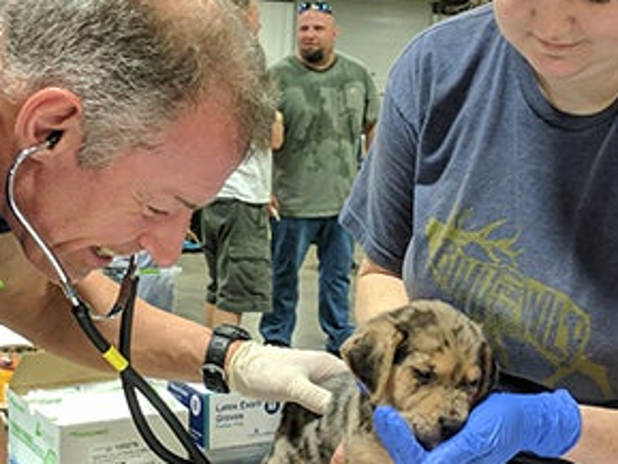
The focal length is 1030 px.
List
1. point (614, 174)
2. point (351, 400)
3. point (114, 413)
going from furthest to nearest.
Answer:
1. point (114, 413)
2. point (351, 400)
3. point (614, 174)

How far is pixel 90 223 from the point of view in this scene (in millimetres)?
1041

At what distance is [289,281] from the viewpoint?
570 centimetres

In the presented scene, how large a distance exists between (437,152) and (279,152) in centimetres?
418

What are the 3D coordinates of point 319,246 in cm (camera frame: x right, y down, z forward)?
(6, 8, 576)

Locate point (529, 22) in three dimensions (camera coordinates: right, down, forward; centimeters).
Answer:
(24, -23, 114)

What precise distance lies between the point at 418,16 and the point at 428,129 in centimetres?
1400

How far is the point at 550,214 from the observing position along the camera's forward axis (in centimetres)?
124

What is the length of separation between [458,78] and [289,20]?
13.0 metres

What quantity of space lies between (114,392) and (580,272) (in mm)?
918

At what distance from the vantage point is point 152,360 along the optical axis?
64.6 inches

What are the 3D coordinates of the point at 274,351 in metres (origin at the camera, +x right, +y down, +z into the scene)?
(-0.06, 0.20, 1.72)

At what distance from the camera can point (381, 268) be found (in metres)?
1.53

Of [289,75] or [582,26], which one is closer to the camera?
[582,26]

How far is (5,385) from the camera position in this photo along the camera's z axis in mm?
2021

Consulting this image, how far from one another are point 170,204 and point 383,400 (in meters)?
0.38

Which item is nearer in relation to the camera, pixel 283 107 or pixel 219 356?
pixel 219 356

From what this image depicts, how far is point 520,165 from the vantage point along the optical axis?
128 centimetres

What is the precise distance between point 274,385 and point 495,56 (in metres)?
0.65

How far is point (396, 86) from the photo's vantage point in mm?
1446

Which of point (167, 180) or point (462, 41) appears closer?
point (167, 180)

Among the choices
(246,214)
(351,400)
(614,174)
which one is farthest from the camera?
(246,214)

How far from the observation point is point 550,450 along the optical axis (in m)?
1.12
